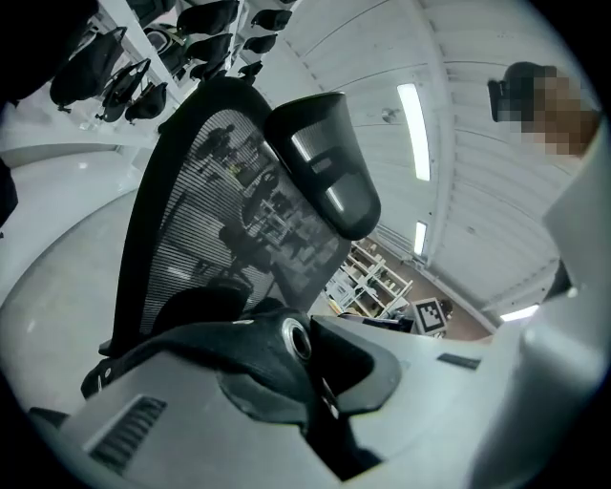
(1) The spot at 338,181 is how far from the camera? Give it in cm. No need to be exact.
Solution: 29 centimetres.
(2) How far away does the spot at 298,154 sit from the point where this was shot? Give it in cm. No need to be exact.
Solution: 22 centimetres.
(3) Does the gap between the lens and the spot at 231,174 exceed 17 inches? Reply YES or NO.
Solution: NO.
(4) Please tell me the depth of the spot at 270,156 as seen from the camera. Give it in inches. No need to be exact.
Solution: 8 inches.
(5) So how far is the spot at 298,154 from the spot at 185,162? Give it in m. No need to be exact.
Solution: 0.17 metres.
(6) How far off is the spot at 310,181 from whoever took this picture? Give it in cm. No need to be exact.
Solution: 27 centimetres.
